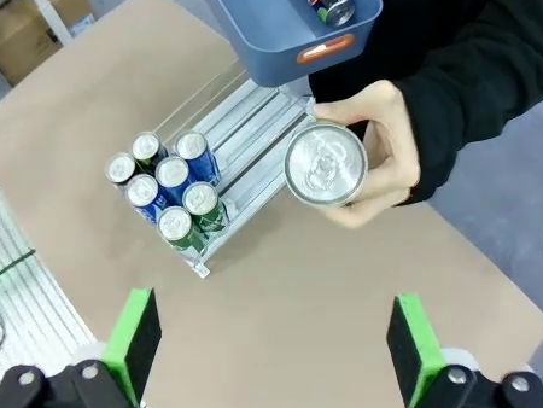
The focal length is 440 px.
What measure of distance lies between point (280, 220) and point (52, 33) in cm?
177.8

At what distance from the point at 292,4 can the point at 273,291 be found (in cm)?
47.0

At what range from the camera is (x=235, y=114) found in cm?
83.7

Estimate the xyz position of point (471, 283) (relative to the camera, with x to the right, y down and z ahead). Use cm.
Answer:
(34.8, 14.1, 69.7)

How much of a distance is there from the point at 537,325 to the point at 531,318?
19 millimetres

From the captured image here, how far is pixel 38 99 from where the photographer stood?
2.949 feet

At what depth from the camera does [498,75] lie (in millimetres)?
437

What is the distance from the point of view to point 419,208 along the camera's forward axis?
750 mm

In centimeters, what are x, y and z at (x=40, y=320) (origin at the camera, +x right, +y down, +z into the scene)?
(-51.4, 26.6, 85.4)

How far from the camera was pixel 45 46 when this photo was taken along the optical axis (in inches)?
73.62

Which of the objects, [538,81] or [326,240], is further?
[326,240]

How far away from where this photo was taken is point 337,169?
0.332 metres

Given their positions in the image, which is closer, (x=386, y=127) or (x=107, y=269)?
(x=386, y=127)

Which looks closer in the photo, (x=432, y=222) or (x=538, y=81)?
(x=538, y=81)

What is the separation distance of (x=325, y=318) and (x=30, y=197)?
24.95 inches

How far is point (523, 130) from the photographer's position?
69.80 inches

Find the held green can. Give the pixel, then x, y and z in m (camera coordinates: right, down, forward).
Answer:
(325, 164), at (0.041, -0.030, 0.333)

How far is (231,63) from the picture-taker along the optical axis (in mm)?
889
